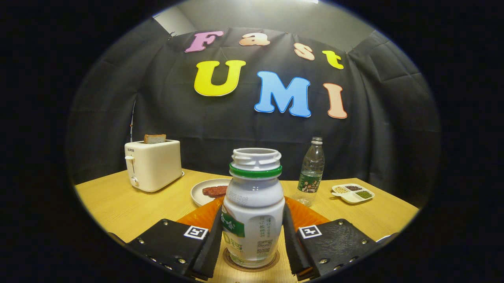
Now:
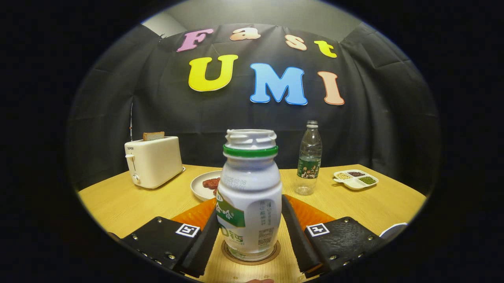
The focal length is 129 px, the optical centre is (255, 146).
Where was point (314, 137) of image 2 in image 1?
[318, 153]
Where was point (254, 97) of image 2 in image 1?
[258, 106]
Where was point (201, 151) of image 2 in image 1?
[201, 156]
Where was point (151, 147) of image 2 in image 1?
[152, 150]
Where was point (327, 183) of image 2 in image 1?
[325, 197]
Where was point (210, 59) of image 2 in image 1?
[217, 63]
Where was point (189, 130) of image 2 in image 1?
[191, 134]
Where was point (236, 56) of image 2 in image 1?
[244, 62]
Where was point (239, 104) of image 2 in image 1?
[243, 112]
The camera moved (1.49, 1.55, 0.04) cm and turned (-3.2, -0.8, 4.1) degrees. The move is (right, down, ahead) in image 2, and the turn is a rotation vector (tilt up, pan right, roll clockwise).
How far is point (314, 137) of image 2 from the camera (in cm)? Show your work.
In image 1: (318, 153)
Lens distortion: too large to triangulate
Depth ≈ 29.9 cm
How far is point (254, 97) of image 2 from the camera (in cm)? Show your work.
In image 1: (258, 106)
Lens distortion: too large to triangulate
Depth ≈ 63.6 cm
